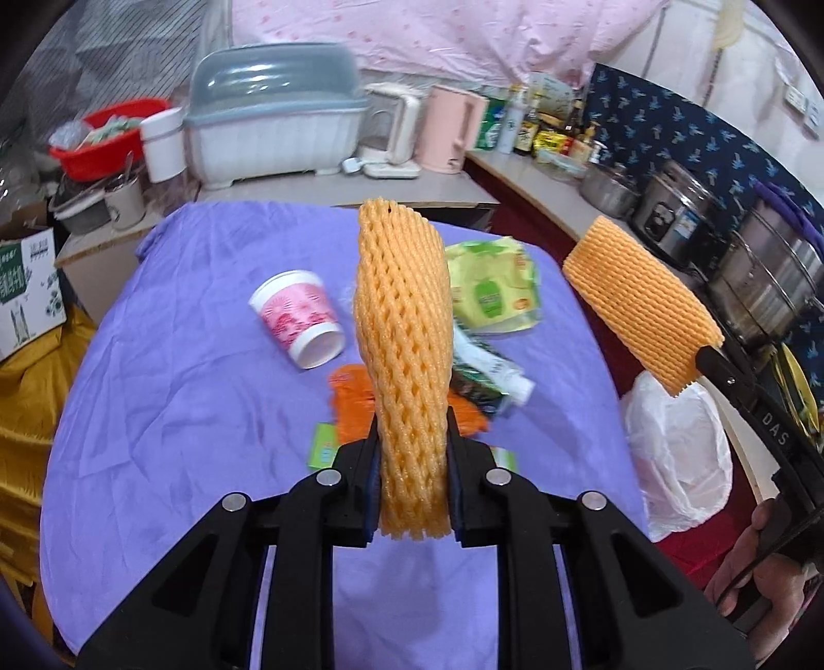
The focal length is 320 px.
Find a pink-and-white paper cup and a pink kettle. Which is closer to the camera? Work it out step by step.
Pink-and-white paper cup: pixel (302, 320), depth ≈ 26.9 cm
Pink kettle: pixel (453, 129), depth ≈ 68.8 cm
Depths: 26.9 < 68.8
Closer to the camera: pink-and-white paper cup
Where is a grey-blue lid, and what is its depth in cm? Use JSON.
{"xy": [273, 82], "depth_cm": 43.8}
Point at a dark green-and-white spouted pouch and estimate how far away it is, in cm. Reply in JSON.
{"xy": [490, 371], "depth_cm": 29.5}
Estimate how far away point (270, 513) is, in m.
0.066
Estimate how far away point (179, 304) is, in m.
0.298
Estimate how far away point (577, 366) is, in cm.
38.3
